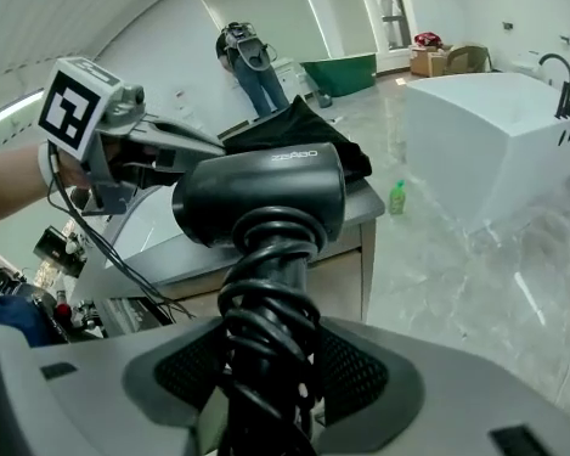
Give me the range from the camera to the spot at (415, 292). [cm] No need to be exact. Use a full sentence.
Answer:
The spot at (415, 292) is at a depth of 74 cm.
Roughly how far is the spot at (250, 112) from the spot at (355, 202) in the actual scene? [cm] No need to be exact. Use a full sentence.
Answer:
The 3D distance between the spot at (250, 112) and the spot at (355, 202) comes to 318 cm.
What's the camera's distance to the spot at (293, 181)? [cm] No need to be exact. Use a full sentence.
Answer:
The spot at (293, 181) sits 11 cm from the camera.
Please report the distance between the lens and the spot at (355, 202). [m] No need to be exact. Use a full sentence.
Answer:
The distance between the lens and the spot at (355, 202) is 0.20 m.
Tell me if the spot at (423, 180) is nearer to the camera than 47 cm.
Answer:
No
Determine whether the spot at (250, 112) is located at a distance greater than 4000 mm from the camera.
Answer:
No
